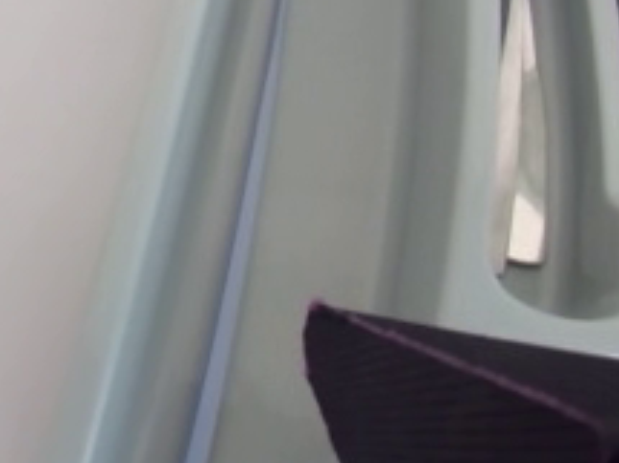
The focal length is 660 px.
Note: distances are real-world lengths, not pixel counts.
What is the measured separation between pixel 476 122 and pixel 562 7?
111mm

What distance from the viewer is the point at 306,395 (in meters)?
0.191

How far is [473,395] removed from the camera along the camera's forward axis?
70mm

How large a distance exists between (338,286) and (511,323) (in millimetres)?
60

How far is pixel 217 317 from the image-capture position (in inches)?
7.58

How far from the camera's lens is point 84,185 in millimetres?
197

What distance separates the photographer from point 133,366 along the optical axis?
166 mm

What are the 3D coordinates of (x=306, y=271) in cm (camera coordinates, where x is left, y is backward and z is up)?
(0.1, -20.2, -1.2)

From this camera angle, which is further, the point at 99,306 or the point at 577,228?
the point at 577,228

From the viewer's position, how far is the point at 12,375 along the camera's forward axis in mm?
177

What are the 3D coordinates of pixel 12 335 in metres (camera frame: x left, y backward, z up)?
(0.087, -0.180, -0.033)

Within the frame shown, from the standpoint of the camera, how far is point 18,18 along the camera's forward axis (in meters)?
0.209

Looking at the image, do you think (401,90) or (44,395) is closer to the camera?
(44,395)

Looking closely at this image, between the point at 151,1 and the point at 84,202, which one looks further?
the point at 151,1

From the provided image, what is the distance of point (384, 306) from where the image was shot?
0.196m

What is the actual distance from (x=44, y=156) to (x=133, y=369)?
0.257 feet

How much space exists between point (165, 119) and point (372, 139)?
0.273ft
